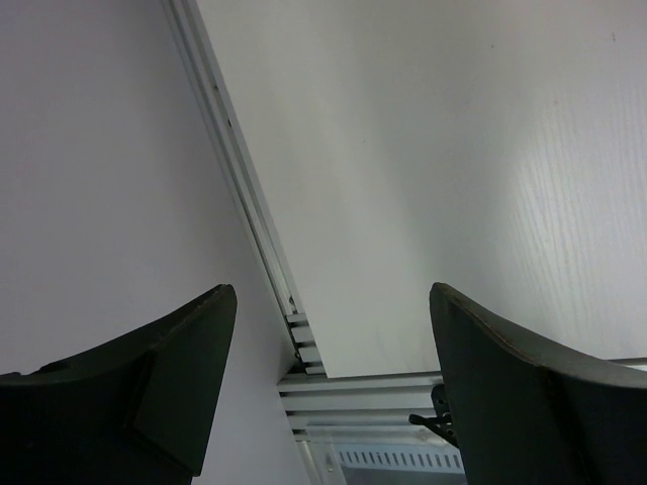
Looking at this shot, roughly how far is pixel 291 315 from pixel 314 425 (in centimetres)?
15.3

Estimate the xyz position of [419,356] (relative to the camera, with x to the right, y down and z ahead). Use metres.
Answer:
(0.101, 0.127, 0.441)

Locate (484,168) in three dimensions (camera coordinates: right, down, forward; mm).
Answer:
(143, -68, 359)

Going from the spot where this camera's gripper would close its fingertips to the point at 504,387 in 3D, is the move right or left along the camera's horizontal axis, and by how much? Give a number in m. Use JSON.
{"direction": "right", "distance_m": 0.036}

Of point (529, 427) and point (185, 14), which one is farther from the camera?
point (185, 14)

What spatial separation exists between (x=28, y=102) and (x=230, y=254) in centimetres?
25.7

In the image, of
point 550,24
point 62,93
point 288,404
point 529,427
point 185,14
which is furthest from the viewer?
point 288,404

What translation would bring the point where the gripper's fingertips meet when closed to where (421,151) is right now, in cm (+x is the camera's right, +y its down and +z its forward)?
(8.8, -10.7, 22.9)

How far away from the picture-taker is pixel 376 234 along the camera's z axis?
0.421 m

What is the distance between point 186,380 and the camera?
100 millimetres

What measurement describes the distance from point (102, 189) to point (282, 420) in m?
0.370

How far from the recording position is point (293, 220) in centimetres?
45.7

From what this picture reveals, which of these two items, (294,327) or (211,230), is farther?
(294,327)

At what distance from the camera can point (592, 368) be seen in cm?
7.0

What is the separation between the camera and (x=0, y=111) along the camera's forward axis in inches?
12.23

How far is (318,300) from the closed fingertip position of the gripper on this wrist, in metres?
0.329

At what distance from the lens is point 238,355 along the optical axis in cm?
48.7

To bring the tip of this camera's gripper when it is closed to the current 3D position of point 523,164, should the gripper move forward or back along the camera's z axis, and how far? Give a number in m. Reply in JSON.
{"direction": "forward", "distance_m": 0.197}

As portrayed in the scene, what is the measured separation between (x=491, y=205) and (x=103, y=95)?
39.6 cm

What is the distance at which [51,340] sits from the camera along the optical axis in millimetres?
310

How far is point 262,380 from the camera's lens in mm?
516

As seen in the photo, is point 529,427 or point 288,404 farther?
point 288,404

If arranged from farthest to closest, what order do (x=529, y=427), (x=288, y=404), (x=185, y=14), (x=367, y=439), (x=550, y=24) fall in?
1. (x=288, y=404)
2. (x=367, y=439)
3. (x=185, y=14)
4. (x=550, y=24)
5. (x=529, y=427)

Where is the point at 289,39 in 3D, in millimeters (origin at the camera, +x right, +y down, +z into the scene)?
(-40, -206, 398)

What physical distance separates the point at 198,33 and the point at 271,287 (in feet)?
1.051

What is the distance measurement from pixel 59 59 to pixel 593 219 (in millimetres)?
501

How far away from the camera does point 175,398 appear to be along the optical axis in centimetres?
9.3
